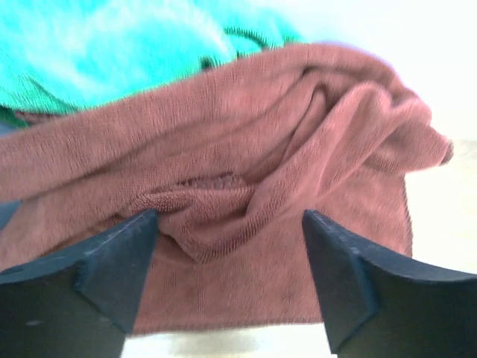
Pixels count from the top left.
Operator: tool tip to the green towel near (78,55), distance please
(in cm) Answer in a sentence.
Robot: The straight-line distance between the gripper tips and the green towel near (78,55) is 10.3 centimeters.
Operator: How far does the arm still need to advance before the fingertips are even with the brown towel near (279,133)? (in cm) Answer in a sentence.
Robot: For the fingertips to be even with the brown towel near (279,133), the arm must advance 4.4 centimeters.
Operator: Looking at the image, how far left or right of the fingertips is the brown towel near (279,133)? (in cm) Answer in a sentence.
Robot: The left/right displacement of the brown towel near (279,133) relative to the tool tip is 2.8 centimeters to the right.
